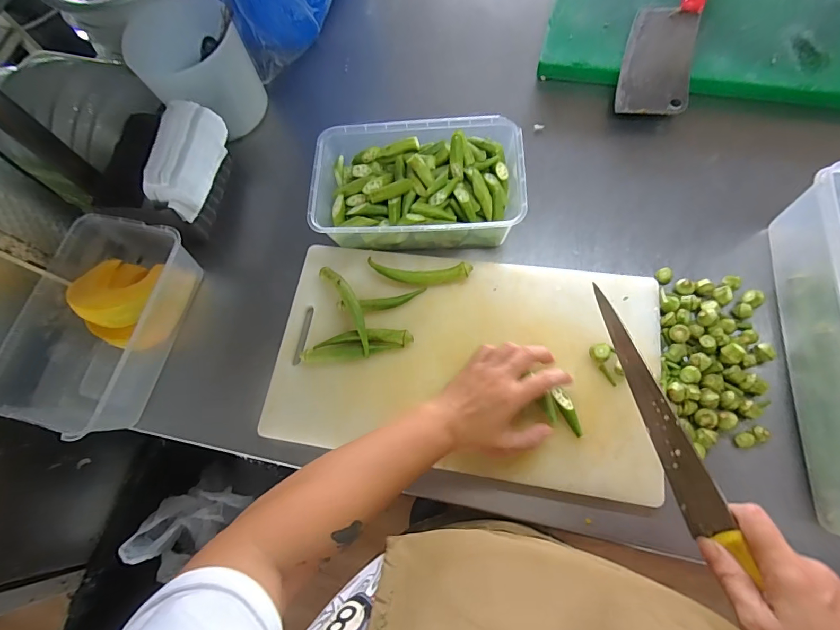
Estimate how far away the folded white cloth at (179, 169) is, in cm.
51.6
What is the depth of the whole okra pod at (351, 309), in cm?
48.7
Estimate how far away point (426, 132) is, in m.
0.487
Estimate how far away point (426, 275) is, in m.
0.489
